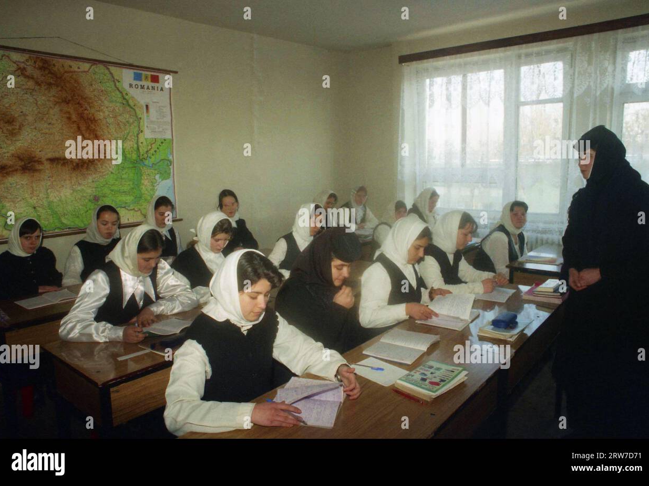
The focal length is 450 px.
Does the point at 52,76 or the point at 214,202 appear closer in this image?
the point at 52,76

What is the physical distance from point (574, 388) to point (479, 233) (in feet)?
11.6

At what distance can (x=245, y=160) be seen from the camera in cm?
551

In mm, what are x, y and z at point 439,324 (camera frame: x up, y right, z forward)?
(-420, 589, 2321)

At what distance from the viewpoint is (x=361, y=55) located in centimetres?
649

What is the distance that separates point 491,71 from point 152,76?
3795 millimetres

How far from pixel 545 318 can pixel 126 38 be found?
4258 millimetres

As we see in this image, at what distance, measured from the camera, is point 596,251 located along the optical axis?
2332mm

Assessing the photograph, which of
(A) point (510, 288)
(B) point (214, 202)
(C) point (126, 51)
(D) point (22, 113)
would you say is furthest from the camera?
(B) point (214, 202)

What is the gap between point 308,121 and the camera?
6333 millimetres

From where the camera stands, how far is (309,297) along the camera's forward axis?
2.27 meters

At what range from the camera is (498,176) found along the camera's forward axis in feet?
17.7

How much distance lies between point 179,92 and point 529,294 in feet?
12.7

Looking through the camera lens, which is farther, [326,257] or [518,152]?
[518,152]

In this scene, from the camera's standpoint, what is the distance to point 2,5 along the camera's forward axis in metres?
3.47

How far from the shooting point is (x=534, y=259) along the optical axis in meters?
3.91

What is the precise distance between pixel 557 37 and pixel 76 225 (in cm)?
517

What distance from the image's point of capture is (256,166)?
5661mm

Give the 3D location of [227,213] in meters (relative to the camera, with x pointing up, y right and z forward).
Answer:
(0.32, -1.05, 4.94)

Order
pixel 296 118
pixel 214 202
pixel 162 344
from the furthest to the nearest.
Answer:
1. pixel 296 118
2. pixel 214 202
3. pixel 162 344

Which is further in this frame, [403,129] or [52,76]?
[403,129]

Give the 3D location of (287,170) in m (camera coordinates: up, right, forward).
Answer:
(0.98, -0.50, 6.12)

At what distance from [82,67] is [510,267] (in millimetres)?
4028
